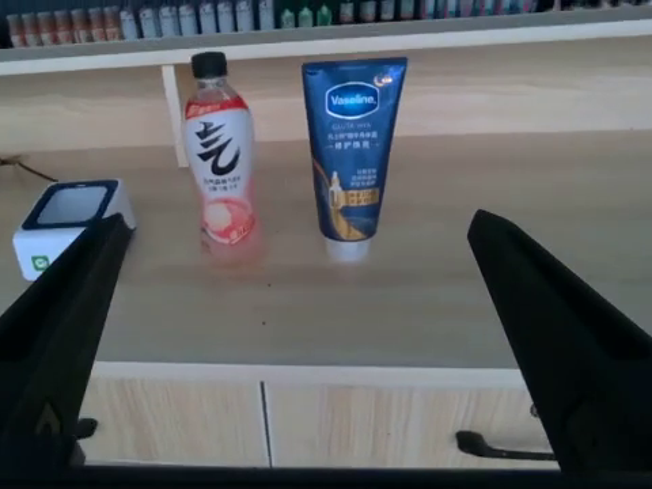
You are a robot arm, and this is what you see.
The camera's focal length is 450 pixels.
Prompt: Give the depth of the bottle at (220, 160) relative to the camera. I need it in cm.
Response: Around 37.5cm

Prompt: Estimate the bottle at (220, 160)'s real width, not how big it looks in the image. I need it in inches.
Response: Around 2.2in

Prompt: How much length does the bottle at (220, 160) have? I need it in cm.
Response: Around 16.7cm

